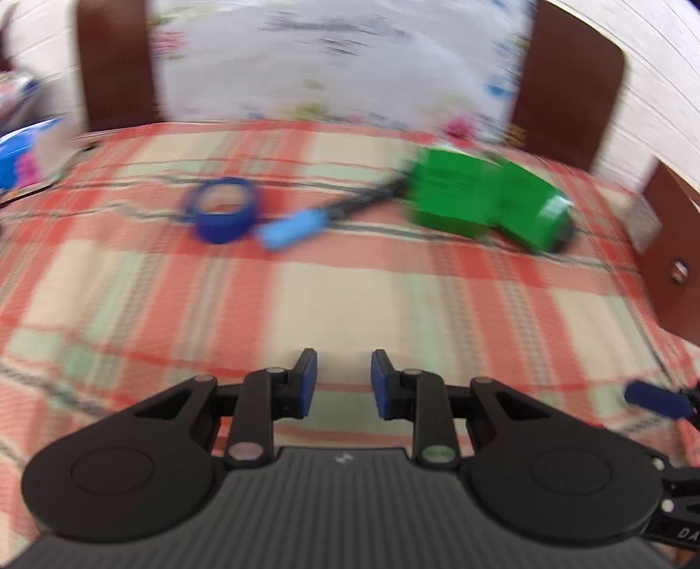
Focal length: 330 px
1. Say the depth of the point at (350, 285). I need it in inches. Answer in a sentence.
Relative to the camera, the point at (350, 285) sits at a depth of 8 in.
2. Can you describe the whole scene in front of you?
A black two-fingered gripper is held over a red, cream and green plaid cloth. On the cloth are a blue ring that looks like a roll of tape, a tool-like object with a light blue end, and a bright green boxy item, with a brown box-like object at the right. Behind them are a pale sheet with floral decoration, dark brown panels and a white brick wall.
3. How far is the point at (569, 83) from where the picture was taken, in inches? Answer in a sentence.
The point at (569, 83) has a depth from the camera of 12 in.
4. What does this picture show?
It shows an open black gripper above a plaid cloth with a blue ring, a blue-and-black tool-like object and a green boxy item lying on it.
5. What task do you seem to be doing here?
I may be about to pick up an item from the plaid cloth, but the exact task isn't clear.
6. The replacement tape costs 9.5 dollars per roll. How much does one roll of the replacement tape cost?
9.5 dollars
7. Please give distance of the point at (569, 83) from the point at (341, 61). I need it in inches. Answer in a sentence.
The distance from the point at (569, 83) to the point at (341, 61) is 13 in.
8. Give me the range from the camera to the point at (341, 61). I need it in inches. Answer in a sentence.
Measured from the camera, the point at (341, 61) is 13 in away.
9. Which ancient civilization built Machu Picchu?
The Inca
